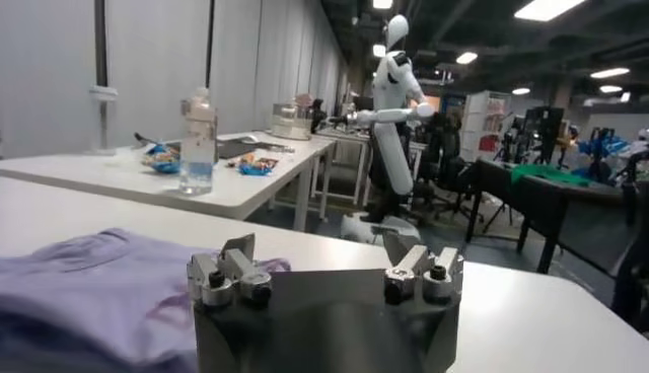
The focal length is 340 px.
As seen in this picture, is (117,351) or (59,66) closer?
(117,351)

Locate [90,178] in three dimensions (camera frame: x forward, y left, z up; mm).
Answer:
(716, 510, 25)

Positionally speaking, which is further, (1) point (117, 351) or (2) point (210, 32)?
(2) point (210, 32)

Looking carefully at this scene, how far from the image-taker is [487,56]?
20.397 ft

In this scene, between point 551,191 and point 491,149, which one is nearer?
point 551,191

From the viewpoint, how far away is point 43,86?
1.585 m

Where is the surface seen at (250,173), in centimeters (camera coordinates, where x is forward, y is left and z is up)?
(98.9, 22.7, 4.9)

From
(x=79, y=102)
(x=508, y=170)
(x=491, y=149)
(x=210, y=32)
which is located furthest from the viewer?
(x=491, y=149)

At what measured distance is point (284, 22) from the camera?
4.691 m

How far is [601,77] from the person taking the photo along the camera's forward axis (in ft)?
18.882

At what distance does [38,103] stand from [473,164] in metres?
2.965

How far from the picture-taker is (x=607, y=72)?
18.729 ft

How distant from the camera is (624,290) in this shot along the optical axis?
40.08 inches

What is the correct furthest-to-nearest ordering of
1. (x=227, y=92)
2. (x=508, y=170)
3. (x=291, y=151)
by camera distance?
(x=227, y=92)
(x=508, y=170)
(x=291, y=151)

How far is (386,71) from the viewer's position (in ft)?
6.745

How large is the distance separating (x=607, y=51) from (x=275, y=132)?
254.70 inches

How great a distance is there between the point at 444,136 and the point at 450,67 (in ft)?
11.547

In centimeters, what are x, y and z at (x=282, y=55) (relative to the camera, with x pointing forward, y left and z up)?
(488.3, 66.6, 196.6)

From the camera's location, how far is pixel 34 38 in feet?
4.985

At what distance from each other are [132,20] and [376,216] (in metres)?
1.989

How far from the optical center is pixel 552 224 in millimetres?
1878

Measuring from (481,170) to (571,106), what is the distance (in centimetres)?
473.7

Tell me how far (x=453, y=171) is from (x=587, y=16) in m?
4.077
